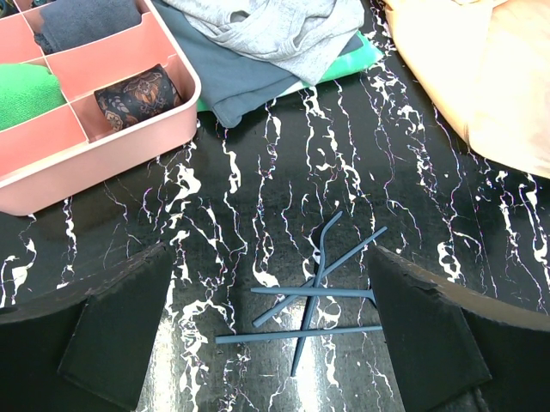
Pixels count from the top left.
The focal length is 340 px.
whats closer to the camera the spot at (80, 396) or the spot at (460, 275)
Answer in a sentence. It looks like the spot at (80, 396) is nearer.
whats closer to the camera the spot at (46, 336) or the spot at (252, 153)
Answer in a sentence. It looks like the spot at (46, 336) is nearer.
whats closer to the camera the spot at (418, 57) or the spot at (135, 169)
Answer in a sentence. It looks like the spot at (135, 169) is nearer.
